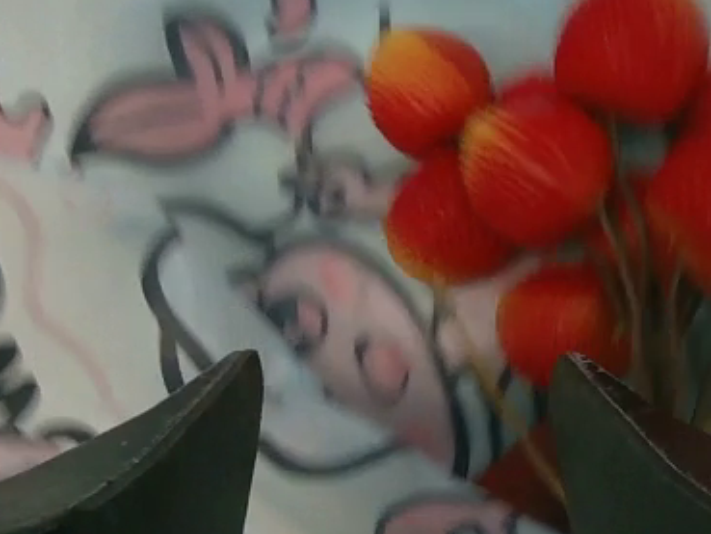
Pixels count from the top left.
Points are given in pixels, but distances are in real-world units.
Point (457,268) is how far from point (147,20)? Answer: 14 cm
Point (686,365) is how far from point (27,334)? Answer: 21 cm
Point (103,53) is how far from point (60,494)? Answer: 22 cm
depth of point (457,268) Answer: 21 cm
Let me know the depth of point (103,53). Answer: 27 cm
